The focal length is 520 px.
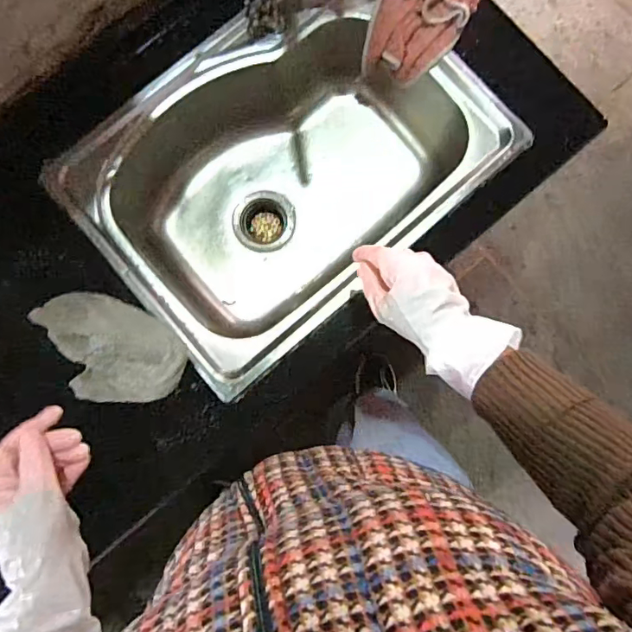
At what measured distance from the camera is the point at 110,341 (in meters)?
0.691

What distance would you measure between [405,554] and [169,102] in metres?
0.704

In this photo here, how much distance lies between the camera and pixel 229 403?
2.339 ft

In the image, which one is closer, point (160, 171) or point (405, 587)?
point (405, 587)

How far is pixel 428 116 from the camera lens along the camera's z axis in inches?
34.44

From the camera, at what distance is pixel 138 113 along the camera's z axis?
755mm

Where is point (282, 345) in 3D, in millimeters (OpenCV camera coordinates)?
(-47, 40, 719)

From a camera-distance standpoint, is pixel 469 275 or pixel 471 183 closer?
pixel 471 183

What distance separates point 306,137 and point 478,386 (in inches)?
24.06

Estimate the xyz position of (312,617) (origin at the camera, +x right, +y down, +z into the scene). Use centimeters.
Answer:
(-0.2, 14.2, 25.3)

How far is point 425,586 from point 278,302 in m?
0.696

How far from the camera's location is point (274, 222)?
0.977 m

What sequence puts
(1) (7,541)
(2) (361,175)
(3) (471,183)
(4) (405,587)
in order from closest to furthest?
(4) (405,587) → (1) (7,541) → (3) (471,183) → (2) (361,175)

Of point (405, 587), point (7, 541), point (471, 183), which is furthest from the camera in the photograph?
point (471, 183)

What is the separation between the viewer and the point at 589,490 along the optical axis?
0.401 metres

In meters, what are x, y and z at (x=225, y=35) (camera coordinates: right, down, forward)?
(-0.130, -0.404, 0.733)

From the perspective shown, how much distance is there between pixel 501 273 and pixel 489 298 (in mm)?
77

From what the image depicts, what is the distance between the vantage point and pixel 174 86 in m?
0.752

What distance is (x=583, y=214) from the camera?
58.58 inches

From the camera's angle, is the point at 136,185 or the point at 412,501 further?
the point at 136,185

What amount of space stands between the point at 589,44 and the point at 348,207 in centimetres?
109.9

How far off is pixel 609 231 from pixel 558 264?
0.613 ft

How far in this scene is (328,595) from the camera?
0.857 feet
